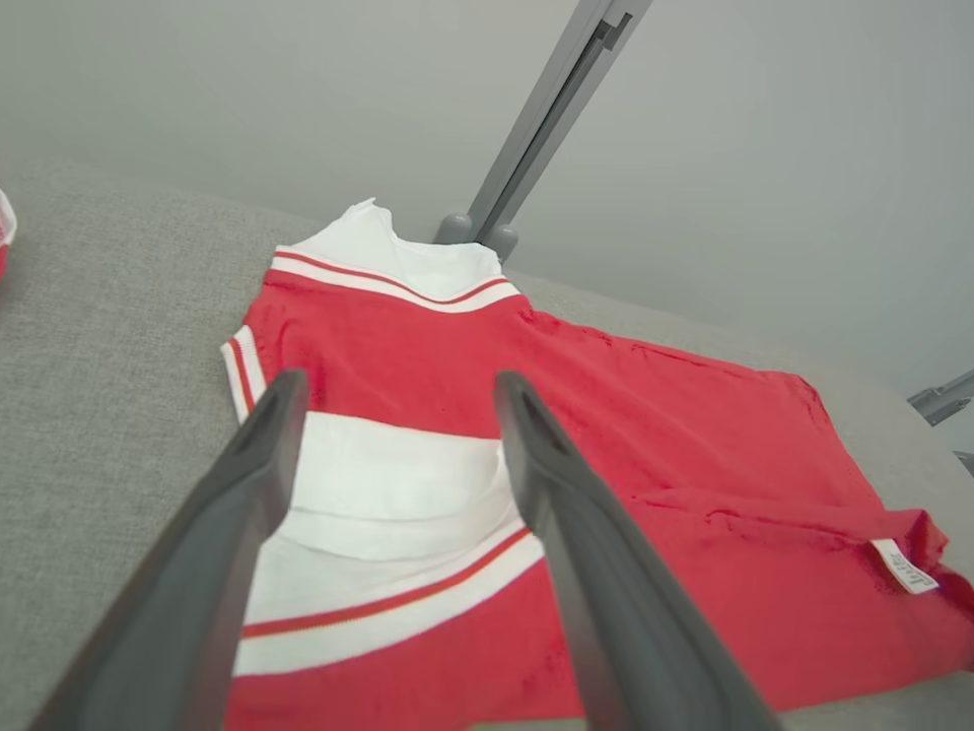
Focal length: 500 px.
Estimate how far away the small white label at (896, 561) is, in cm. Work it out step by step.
Actual size ≈ 3.8 cm
Edges: (874, 540), (927, 591)
Size in the image = √((927 − 874)² + (591 − 540)²) = 74 px
Depth = focal length × actual size ÷ size in the image = 500 × 3.8 ÷ 74 = 25.7 cm
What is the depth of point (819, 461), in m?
0.33
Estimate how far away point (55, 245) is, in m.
0.24
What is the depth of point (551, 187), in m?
0.62
